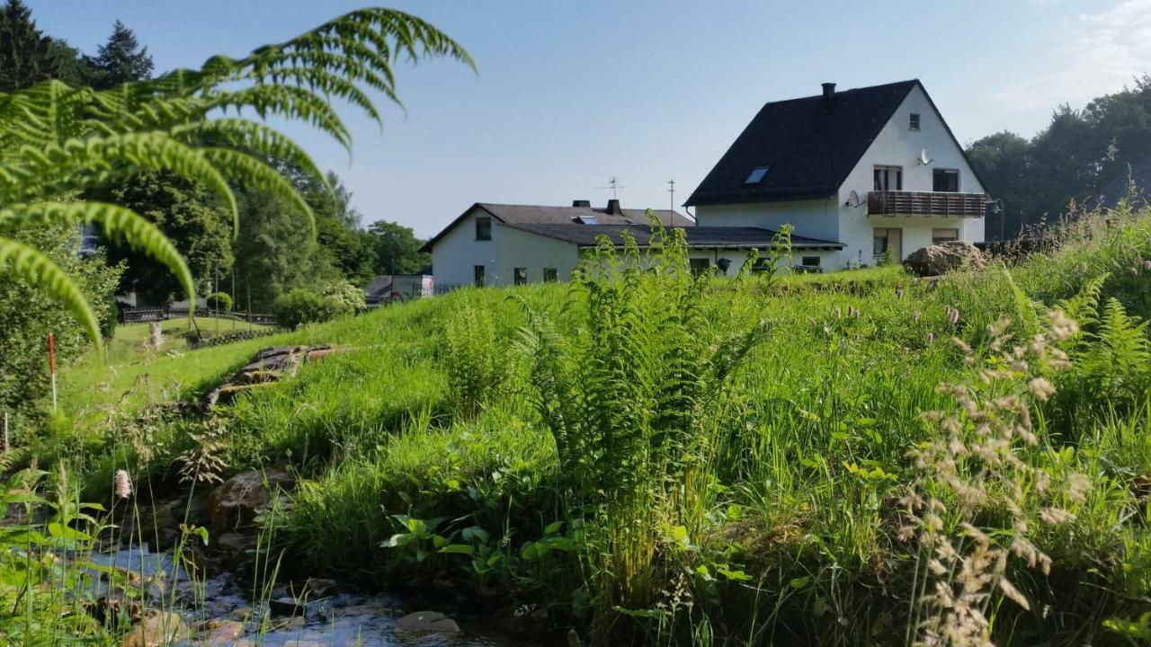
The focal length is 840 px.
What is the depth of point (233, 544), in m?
5.543
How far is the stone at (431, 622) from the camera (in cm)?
414.5
